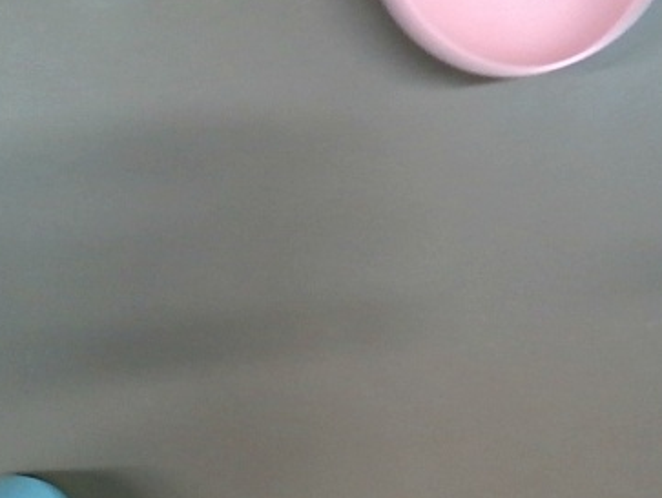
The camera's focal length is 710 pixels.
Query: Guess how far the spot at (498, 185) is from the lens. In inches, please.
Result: 15.3
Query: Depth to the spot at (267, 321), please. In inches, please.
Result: 16.5
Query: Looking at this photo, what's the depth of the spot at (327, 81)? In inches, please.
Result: 15.1
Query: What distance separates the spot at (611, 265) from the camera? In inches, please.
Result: 15.5
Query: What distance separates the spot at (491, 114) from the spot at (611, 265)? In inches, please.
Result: 4.4
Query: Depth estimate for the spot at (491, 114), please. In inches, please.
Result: 15.0
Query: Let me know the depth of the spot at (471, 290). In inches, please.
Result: 15.9
